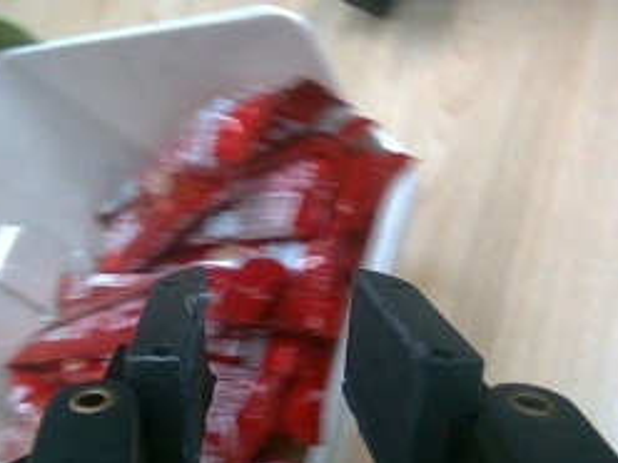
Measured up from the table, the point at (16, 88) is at 10.4 centimeters.
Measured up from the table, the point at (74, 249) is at 4.3 centimeters.
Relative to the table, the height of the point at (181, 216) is 8.0 centimeters.
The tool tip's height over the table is 10.7 centimeters.
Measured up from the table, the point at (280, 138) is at 8.5 centimeters.
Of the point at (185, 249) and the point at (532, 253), the point at (185, 249) is higher.
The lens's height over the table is 20.6 centimeters.
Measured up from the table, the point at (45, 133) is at 8.3 centimeters.
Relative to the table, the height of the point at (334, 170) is 7.6 centimeters.
